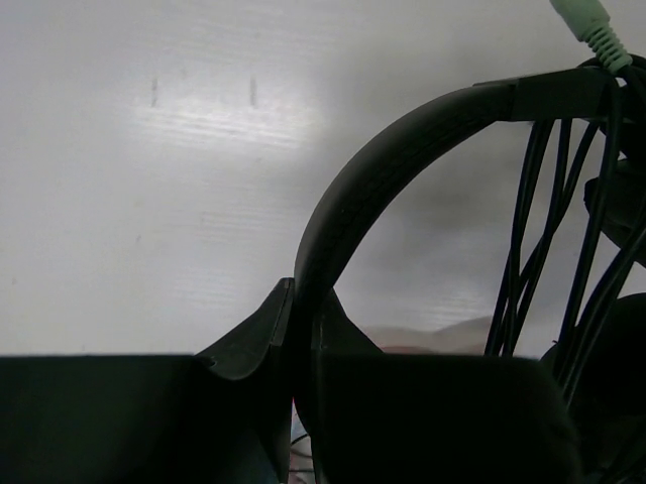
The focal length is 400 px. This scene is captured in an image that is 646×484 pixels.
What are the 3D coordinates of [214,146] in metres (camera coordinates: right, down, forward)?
(-0.072, -0.066, 0.264)

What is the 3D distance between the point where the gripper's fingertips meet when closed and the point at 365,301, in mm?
153

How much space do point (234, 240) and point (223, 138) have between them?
7.1 centimetres

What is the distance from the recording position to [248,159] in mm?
266

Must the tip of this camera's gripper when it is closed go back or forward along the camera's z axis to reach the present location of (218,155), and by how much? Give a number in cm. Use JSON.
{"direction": "forward", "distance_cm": 11.6}

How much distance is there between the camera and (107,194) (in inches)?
10.90

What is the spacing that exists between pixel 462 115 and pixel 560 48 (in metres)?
0.196

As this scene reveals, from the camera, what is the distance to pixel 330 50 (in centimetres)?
24.3

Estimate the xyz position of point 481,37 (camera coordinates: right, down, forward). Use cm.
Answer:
(9.6, -12.6, 23.7)

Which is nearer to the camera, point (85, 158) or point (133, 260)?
point (85, 158)

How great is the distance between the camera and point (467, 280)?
0.287 metres

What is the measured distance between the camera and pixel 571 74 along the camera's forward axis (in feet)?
0.328

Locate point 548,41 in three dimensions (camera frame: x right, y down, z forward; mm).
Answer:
(136, -123, 236)

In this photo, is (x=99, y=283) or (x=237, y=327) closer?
(x=237, y=327)

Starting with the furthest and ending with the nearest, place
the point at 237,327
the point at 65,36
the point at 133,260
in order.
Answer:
1. the point at 133,260
2. the point at 65,36
3. the point at 237,327

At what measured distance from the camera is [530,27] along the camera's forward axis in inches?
9.22

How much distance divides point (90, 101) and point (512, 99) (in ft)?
0.858

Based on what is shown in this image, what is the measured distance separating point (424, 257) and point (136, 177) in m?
0.209

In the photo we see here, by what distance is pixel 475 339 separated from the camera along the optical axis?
0.991 feet

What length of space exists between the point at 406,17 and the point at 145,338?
0.967ft

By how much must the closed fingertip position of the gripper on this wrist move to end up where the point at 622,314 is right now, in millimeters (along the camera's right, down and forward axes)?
(122, 10, 2)

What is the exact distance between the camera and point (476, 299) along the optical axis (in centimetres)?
29.2

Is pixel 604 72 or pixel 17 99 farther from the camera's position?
pixel 17 99

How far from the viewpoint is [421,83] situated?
246 mm

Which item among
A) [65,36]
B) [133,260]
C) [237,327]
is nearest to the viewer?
[237,327]

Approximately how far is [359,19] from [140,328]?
0.271 meters

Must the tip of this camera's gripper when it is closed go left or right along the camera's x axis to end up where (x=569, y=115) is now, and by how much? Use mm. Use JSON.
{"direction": "right", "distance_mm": 71}
